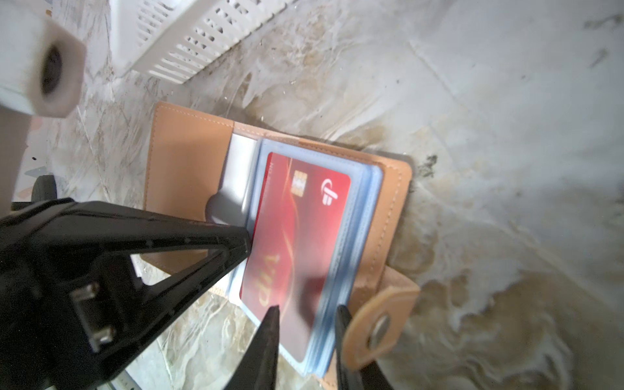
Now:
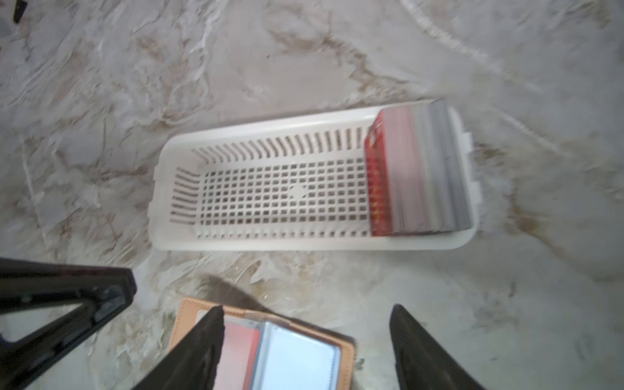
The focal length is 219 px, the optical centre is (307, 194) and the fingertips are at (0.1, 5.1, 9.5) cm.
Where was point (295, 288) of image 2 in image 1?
[300, 86]
